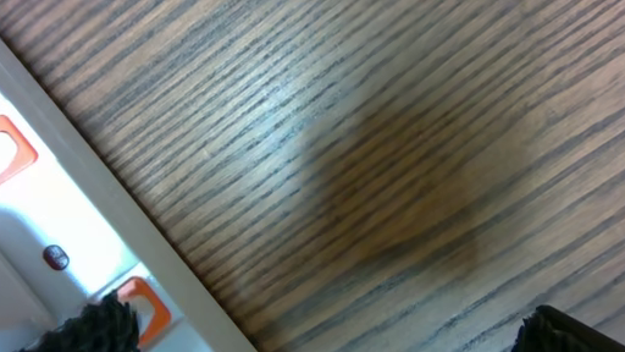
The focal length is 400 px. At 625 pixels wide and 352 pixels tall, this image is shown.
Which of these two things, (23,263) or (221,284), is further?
(221,284)

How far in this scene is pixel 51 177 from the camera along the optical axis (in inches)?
4.23

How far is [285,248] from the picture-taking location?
12.3 cm

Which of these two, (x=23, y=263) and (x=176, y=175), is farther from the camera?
(x=176, y=175)

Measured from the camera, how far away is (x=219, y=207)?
0.124 metres

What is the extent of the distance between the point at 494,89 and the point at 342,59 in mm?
45

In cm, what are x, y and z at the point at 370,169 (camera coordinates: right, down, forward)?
(1.8, -0.2, 11.8)

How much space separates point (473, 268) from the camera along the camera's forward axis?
0.117 meters

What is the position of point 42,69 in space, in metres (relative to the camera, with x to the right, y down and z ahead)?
(-0.082, -0.033, 0.126)

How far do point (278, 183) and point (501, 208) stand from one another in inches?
2.64

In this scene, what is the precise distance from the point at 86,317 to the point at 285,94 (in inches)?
2.92

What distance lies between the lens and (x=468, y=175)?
0.115 meters

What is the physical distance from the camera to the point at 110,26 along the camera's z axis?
0.123 m

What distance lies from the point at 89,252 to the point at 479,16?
0.125 metres

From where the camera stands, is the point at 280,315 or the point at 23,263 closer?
the point at 23,263

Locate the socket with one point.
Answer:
[23, 230]

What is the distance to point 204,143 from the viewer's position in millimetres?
123

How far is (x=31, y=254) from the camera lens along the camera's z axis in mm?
104
